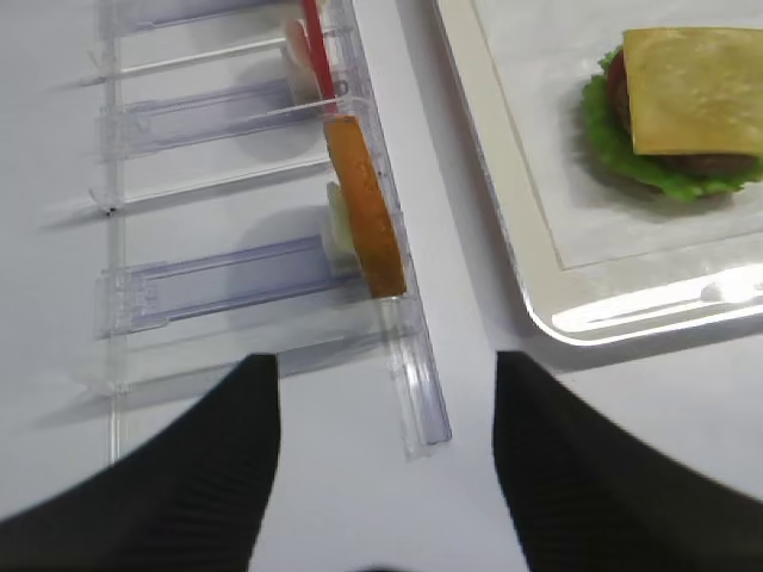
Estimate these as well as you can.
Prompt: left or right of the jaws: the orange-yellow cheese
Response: right

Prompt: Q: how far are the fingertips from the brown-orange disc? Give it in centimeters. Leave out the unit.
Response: 14.6

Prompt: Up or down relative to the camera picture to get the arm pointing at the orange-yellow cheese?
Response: up

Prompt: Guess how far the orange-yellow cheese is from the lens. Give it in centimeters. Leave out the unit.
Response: 33.2

